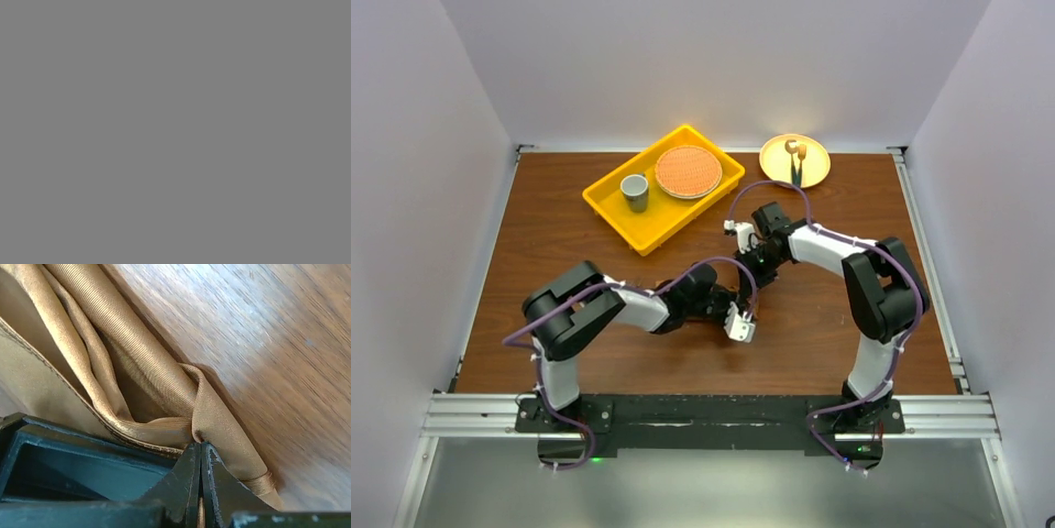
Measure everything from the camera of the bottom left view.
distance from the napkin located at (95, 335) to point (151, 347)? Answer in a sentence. The napkin located at (95, 335) and point (151, 347) are 2.8 centimeters apart.
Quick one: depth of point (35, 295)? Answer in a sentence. The depth at point (35, 295) is 14.5 centimeters.
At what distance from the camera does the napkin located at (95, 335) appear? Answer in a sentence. The napkin located at (95, 335) lies at roughly 14.8 centimeters from the camera.
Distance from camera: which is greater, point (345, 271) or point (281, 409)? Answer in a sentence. Out of point (345, 271) and point (281, 409), the one further from the camera is point (281, 409).
